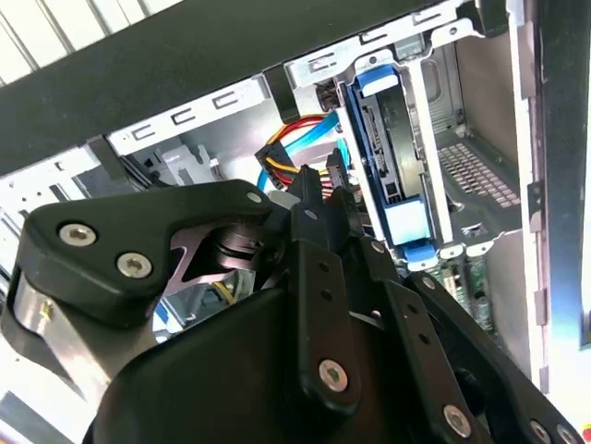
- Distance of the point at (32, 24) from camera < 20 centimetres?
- Nope
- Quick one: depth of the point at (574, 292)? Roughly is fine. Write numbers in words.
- Twenty-one centimetres
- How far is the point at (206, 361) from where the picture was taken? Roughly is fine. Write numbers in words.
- Six centimetres
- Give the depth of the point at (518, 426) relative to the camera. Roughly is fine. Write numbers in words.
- Eight centimetres
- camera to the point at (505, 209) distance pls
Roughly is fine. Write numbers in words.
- Twenty-three centimetres
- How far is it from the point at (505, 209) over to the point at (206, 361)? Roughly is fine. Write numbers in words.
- Twenty-two centimetres
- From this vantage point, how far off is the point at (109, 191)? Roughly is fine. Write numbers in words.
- Twenty-two centimetres
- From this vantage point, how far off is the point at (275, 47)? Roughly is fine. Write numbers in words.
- Fifteen centimetres
